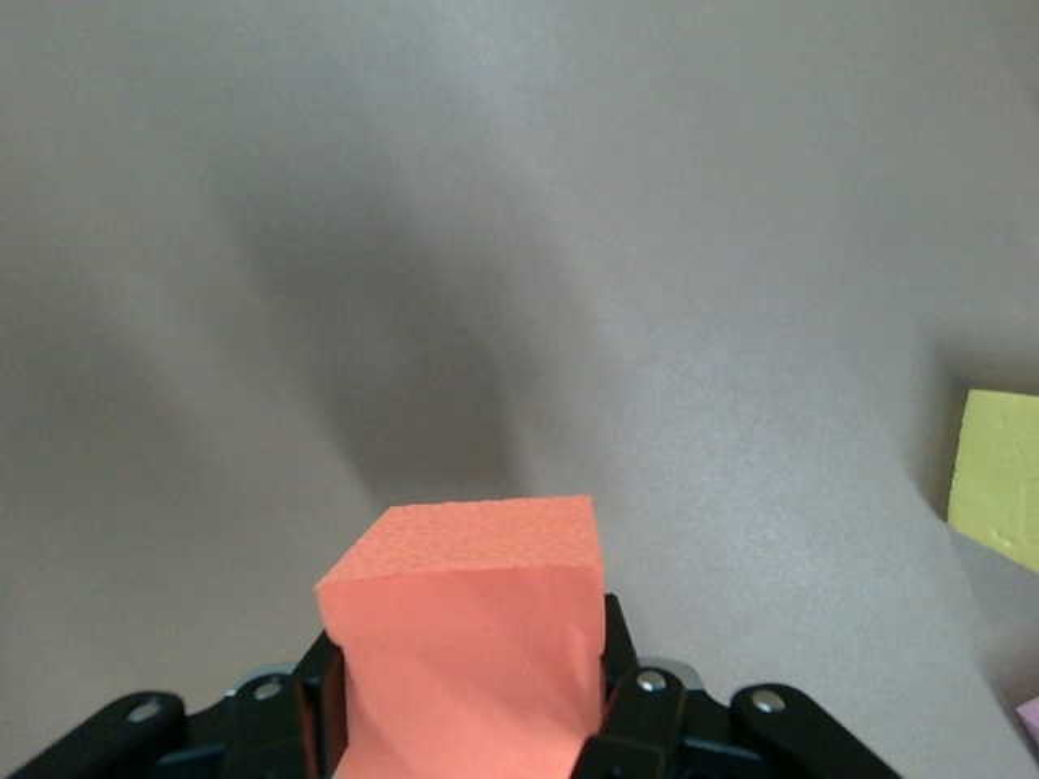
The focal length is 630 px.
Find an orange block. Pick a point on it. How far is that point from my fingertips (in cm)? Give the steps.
Where the fingertips would meet: pixel (481, 620), depth ≈ 16.4 cm
Orange block: pixel (463, 615), depth ≈ 12.1 cm
Ahead = object depth - fingertip depth = 12.1 - 16.4 = -4.3 cm
Right of the fingertips ≈ -0.1 cm
Down from the fingertips ≈ -1.7 cm
Distance = √(ahead² + right² + down²) = √((-4.3)² + (-0.1)² + (-1.7)²) = 4.6 cm
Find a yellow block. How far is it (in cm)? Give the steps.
Location: (994, 502)
Edges: (993, 391), (993, 549)
Span in the image = 549 - 391 = 158 px
True span ≈ 6.0 cm
Depth = focal length · true span / span in the image = 630 · 6.0 / 158 = 23.9 cm
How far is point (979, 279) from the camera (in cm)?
25.5
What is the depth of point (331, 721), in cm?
12.4
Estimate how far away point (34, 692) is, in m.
0.31
